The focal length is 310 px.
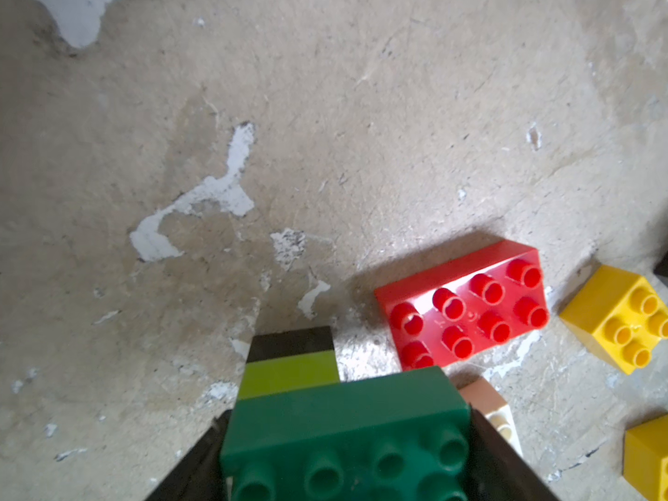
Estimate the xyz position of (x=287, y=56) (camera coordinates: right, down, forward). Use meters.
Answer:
(-0.016, -0.065, 0.113)

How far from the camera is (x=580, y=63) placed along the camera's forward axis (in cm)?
12.3

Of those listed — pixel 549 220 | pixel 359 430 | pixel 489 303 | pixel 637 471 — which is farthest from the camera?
pixel 637 471

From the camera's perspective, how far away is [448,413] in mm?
77

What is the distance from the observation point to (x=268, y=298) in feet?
0.423

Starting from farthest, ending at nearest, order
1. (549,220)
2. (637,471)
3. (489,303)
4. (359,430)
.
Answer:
(637,471), (549,220), (489,303), (359,430)

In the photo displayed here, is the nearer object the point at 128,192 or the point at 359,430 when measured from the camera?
the point at 359,430

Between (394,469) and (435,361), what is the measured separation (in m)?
0.052

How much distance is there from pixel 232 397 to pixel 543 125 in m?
0.170

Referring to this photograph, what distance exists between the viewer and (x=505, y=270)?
11.6 centimetres

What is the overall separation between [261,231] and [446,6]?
106mm

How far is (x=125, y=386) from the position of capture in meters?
0.130

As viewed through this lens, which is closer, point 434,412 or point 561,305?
point 434,412

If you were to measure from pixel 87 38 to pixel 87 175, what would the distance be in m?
0.041

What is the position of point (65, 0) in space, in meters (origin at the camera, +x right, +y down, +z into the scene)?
(-0.084, -0.074, 0.105)

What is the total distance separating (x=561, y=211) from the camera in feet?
0.442

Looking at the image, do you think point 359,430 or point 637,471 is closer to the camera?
point 359,430

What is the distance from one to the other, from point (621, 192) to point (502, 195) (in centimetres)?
6.1

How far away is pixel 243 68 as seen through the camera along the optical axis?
0.113 metres

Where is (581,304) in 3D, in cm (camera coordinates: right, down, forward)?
(11.6, 2.4, 13.8)

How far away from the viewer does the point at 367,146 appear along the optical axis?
12.1 centimetres

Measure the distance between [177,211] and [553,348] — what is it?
0.586 ft

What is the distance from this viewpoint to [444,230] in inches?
5.16
